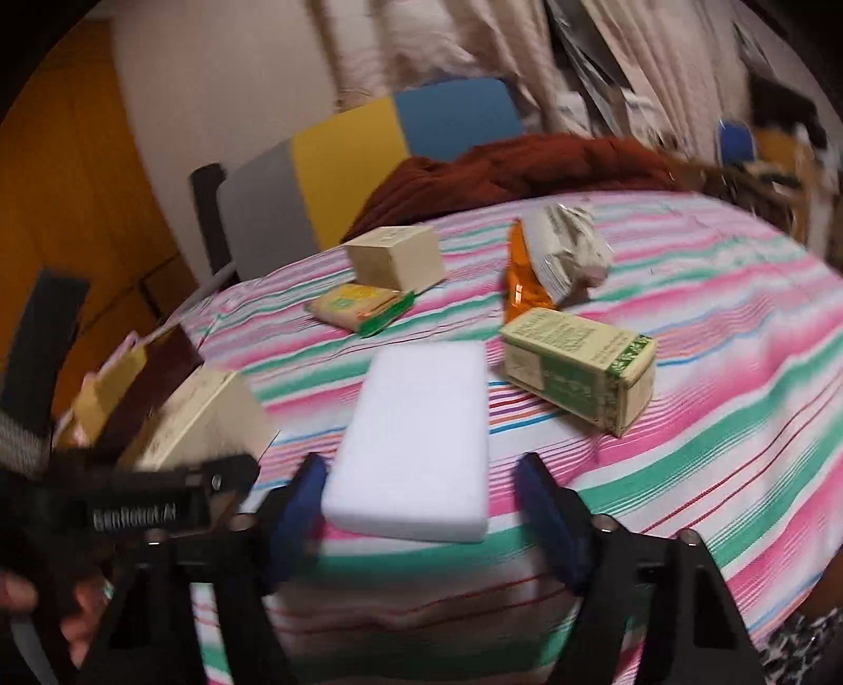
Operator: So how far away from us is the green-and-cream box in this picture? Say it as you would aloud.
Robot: Twelve centimetres.
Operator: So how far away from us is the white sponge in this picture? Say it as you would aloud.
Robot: Twelve centimetres.
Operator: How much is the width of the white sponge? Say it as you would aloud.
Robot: Six centimetres.
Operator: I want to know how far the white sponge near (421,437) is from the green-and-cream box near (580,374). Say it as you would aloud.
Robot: Seven centimetres.
